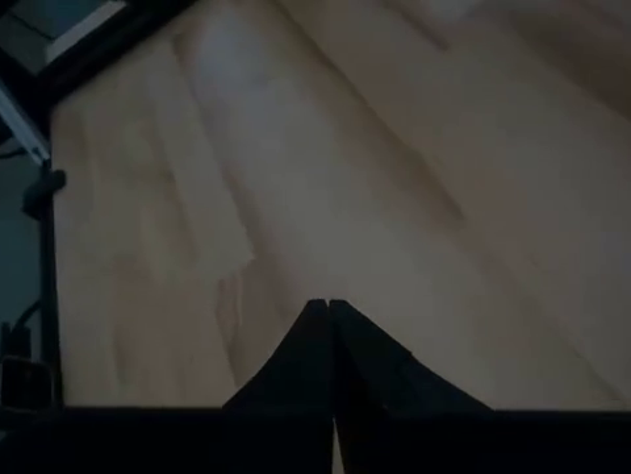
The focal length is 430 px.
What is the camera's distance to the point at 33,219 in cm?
48.7

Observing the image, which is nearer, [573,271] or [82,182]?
[573,271]

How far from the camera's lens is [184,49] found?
51.1cm

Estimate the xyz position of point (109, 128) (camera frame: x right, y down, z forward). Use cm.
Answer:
(-24.6, -13.0, 49.3)

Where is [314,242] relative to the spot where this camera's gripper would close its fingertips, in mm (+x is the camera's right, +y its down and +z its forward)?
(-4, -14, 204)

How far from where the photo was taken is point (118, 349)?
0.334 m

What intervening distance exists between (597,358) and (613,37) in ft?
0.729

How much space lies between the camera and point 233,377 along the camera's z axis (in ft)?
0.942

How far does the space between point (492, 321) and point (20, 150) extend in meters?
0.614

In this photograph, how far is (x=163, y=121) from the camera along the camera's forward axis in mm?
457

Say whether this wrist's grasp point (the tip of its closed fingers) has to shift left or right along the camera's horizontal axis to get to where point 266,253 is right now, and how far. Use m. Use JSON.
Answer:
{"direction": "left", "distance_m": 0.041}

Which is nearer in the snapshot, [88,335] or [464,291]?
[464,291]

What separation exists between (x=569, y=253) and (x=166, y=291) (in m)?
0.284

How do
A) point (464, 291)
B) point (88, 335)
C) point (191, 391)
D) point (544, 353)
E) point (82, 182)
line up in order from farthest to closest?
1. point (82, 182)
2. point (88, 335)
3. point (191, 391)
4. point (464, 291)
5. point (544, 353)

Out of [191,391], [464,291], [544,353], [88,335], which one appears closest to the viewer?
[544,353]

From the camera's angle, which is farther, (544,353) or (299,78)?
(299,78)

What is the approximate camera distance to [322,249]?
0.309 m

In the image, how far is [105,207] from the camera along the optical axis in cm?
42.4

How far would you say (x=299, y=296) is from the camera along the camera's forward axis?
298mm

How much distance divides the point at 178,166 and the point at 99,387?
0.210 metres

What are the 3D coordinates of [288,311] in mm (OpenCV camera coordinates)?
(-19, 51, 295)

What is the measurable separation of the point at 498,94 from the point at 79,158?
446mm

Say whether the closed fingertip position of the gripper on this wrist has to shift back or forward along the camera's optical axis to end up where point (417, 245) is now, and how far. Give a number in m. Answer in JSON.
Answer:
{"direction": "forward", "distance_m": 0.175}

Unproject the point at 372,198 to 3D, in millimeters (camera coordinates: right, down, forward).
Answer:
(41, -28, 314)

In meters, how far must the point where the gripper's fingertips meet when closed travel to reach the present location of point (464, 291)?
0.173

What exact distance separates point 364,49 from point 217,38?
20.1 cm

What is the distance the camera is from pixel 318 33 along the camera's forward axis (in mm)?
427
